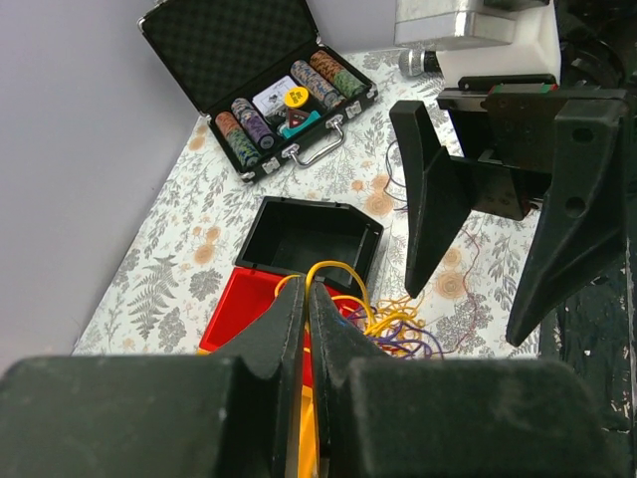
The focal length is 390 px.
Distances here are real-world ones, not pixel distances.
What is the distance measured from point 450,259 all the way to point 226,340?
12.94 inches

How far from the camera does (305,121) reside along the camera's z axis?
2.388 feet

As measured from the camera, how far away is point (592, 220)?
0.184 m

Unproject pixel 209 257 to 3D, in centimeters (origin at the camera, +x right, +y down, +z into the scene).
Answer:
(-17.6, 2.6, 68.1)

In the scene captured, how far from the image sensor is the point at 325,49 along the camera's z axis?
79.8cm

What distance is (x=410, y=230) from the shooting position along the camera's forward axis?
0.253 metres

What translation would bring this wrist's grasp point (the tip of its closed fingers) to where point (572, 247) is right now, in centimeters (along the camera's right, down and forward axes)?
(12.9, -1.6, 3.8)

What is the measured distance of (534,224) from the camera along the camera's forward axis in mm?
521

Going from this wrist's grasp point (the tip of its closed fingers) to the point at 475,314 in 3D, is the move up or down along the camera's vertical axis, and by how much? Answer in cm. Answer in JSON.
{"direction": "down", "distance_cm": 7.3}

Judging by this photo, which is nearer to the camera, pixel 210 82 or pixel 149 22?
pixel 149 22

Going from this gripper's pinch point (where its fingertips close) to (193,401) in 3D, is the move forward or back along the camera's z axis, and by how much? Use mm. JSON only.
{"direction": "back", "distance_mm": 116}

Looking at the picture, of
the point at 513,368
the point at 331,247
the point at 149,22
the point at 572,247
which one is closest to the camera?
the point at 513,368

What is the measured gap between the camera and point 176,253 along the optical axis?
711 millimetres

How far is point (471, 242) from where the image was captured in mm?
539

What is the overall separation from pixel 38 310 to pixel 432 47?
688 millimetres

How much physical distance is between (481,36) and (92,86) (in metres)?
0.694

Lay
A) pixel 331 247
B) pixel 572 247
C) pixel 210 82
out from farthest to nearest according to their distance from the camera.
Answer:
pixel 210 82 → pixel 331 247 → pixel 572 247

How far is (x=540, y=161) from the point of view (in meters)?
0.201

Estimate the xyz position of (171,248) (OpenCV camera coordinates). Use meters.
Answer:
(-0.257, 0.011, 0.721)

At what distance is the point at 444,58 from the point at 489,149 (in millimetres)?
63

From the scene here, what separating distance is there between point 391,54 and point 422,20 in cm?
68.5

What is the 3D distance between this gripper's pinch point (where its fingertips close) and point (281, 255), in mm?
481

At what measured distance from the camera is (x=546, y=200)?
0.186 metres

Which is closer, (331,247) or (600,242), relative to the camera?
(600,242)

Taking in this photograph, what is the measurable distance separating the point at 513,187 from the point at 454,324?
0.996ft

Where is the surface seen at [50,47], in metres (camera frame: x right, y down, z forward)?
(-0.401, -0.300, 0.594)
